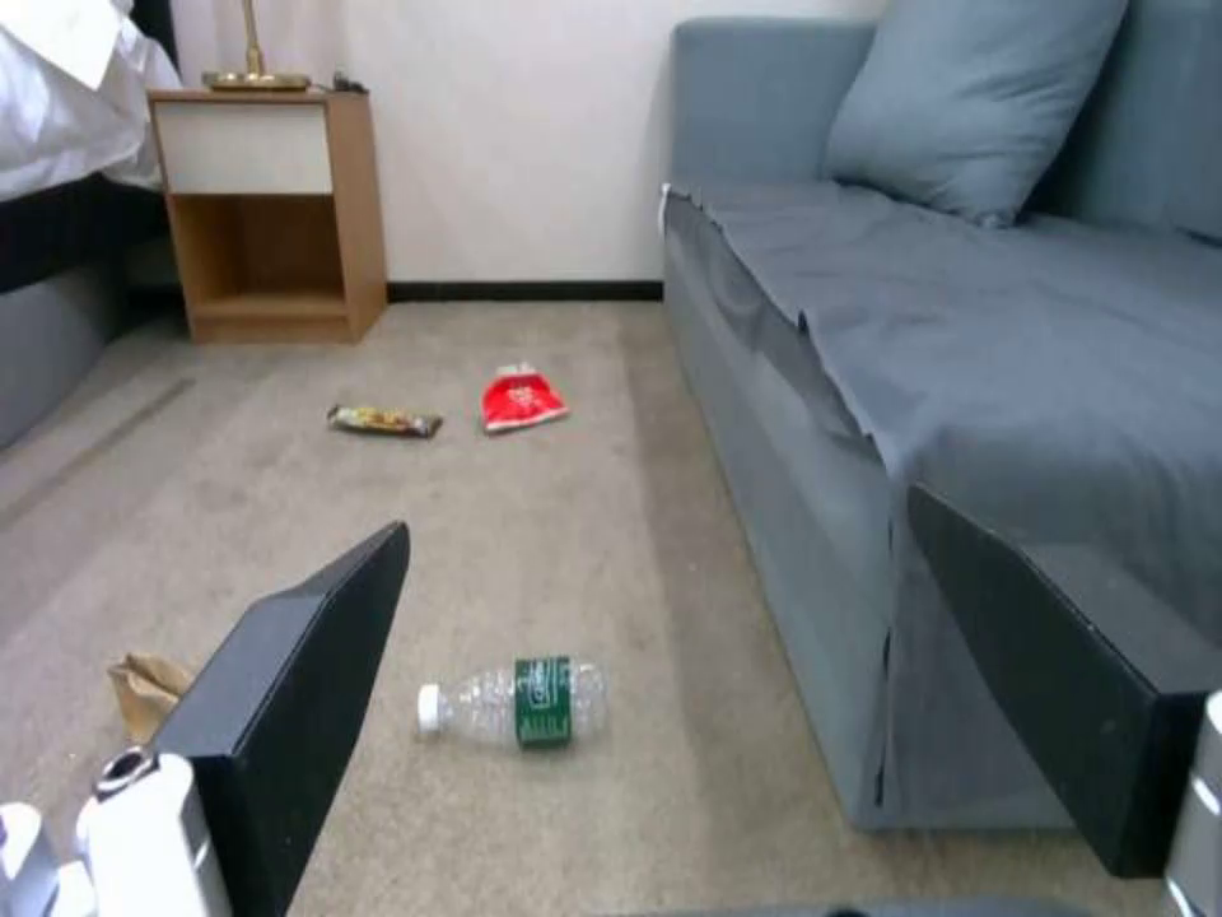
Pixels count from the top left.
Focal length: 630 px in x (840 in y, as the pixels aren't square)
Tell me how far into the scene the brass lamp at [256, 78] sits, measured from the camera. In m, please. Depth: 1.40 m.
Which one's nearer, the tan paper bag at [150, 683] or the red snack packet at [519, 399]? The tan paper bag.
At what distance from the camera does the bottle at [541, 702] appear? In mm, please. Its depth is about 584 mm.
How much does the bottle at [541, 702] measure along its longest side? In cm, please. Around 18 cm long.
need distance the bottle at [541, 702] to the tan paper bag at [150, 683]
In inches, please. Estimated: 15 in.
